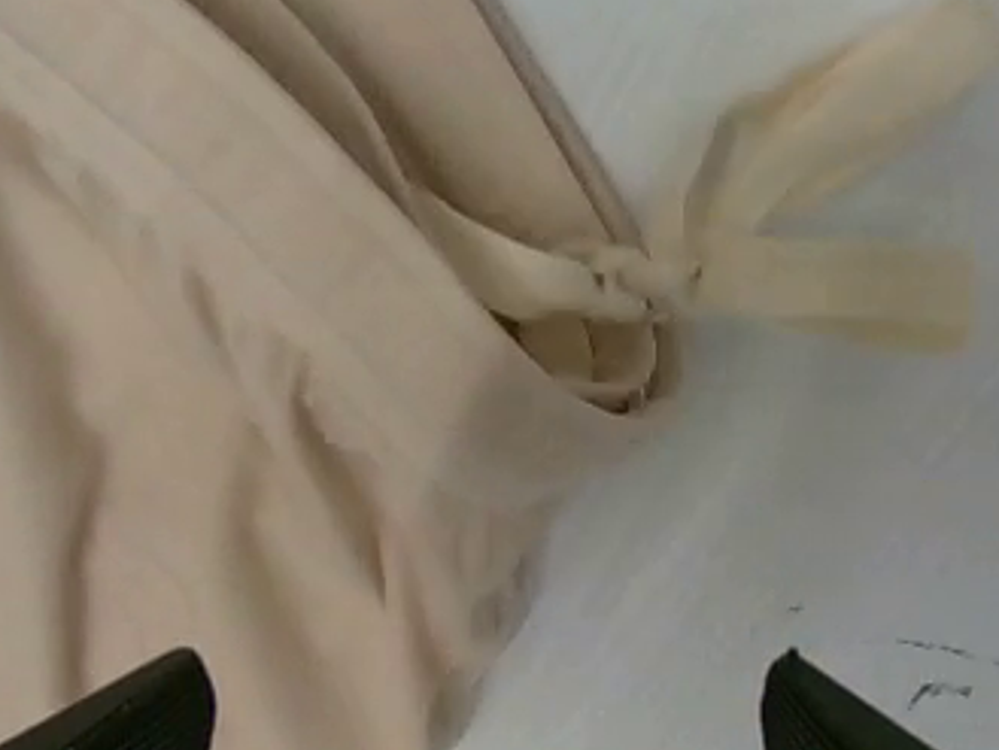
Operator: Against the pale drawstring @ column 791, row 147, is the thin fabric @ column 183, row 286 down or up in the picture?
Robot: Down
Operator: Which direction, right or left, gets the thin fabric @ column 183, row 286 over to the pale drawstring @ column 791, row 147?
Robot: Right
Operator: Would moving the gripper ahead by 24 cm leave its fingertips short of the pale drawstring @ column 791, row 147?
Robot: No
